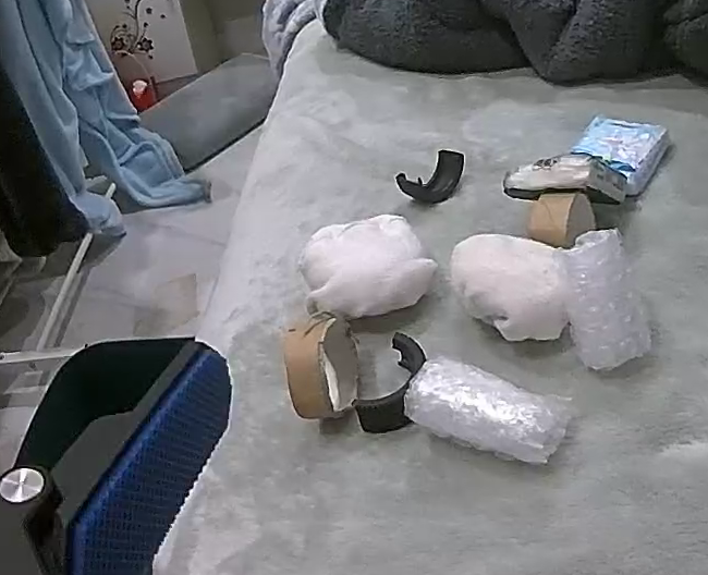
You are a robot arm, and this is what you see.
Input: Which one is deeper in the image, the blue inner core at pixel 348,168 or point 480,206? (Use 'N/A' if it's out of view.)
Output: N/A
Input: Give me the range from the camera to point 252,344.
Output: 15.1 inches.
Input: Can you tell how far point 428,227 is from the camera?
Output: 16.9 inches.
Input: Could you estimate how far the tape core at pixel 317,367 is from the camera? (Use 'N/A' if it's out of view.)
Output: 11.7 inches.
